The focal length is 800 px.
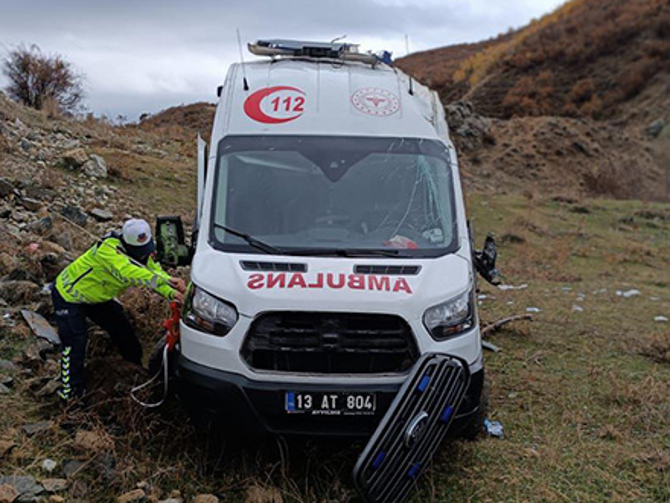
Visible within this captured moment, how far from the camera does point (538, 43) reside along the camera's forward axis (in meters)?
46.7

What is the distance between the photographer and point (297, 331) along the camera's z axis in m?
4.64

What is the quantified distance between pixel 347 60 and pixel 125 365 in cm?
359

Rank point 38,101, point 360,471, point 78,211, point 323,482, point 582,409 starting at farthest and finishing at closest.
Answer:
point 38,101 > point 78,211 > point 582,409 > point 323,482 > point 360,471

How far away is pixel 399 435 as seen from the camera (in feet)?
14.6

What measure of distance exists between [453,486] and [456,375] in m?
0.87

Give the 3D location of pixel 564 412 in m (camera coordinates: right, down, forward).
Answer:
(1.89, 1.32, 6.64)

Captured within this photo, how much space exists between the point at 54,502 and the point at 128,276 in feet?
4.96

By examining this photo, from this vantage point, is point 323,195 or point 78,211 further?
point 78,211

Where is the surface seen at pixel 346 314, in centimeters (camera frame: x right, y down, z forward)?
(7, 37, 465)

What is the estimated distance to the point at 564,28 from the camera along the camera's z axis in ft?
155

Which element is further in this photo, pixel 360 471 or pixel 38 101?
pixel 38 101

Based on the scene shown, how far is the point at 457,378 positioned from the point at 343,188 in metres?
1.68

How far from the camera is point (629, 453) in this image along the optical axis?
5.77 m

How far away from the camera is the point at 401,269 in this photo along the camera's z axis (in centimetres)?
497

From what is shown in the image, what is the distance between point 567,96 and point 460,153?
1470cm

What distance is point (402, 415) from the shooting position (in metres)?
4.47

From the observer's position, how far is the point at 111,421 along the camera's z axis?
17.9 ft

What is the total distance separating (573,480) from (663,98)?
3960cm

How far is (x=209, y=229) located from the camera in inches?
213

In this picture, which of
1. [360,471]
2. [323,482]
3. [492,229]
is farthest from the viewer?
[492,229]

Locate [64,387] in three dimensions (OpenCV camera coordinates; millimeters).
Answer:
(-1874, 945, 5463)

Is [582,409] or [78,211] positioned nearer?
[582,409]
